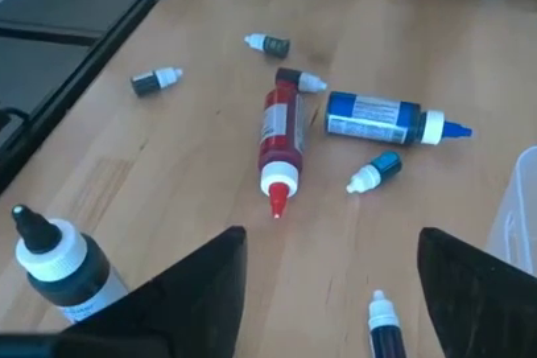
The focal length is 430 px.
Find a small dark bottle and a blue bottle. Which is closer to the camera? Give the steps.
Small dark bottle: pixel (383, 322), depth ~ 25.2 cm
Blue bottle: pixel (371, 118), depth ~ 34.7 cm
Compare the depths: 25.2 < 34.7
Answer: small dark bottle
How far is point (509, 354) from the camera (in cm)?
7.1
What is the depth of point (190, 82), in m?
0.428
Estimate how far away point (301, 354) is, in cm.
25.7
